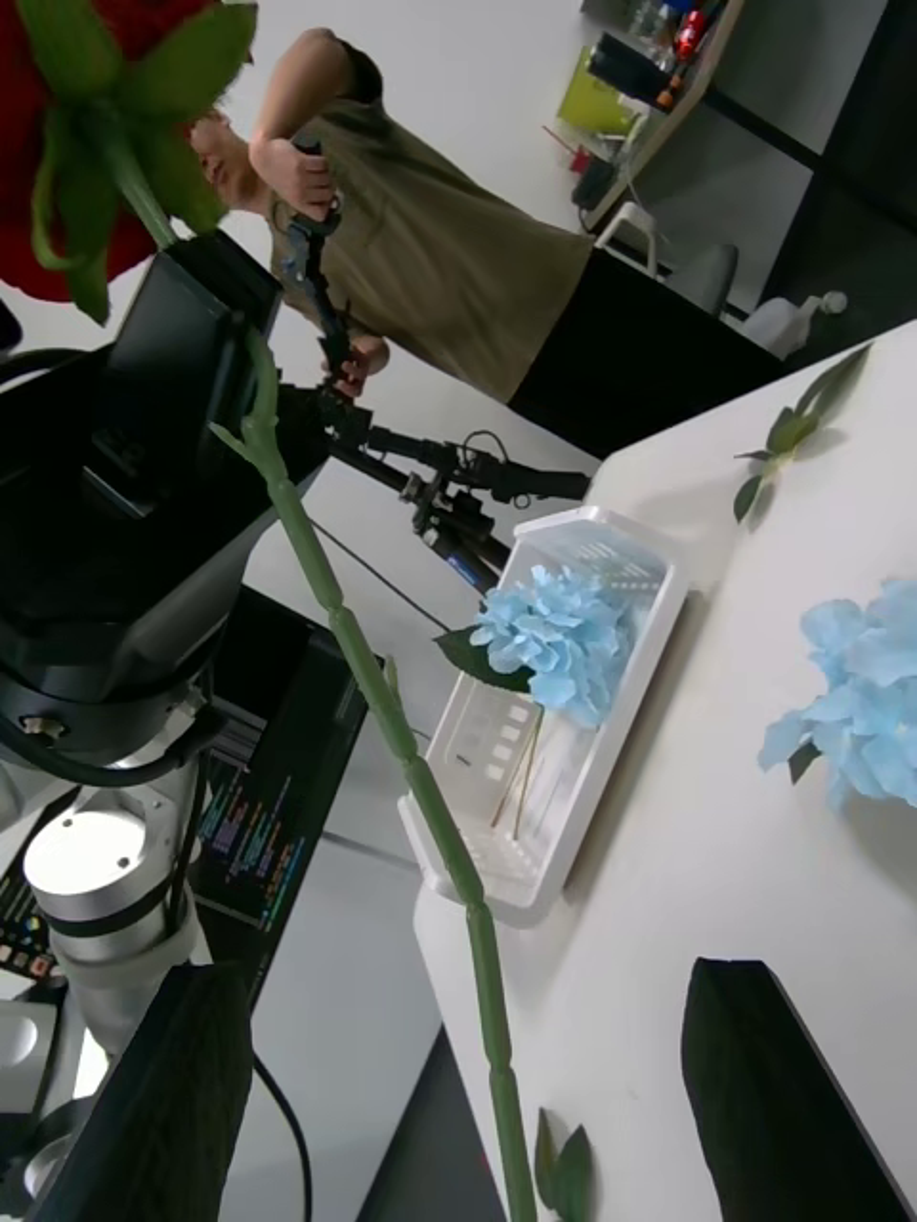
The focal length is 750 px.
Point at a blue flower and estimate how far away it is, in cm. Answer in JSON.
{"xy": [574, 642], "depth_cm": 65.6}
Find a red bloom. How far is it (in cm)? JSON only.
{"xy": [125, 249], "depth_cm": 18.4}
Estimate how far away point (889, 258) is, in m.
1.960
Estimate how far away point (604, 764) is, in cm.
63.9
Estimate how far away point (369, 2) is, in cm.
219.8
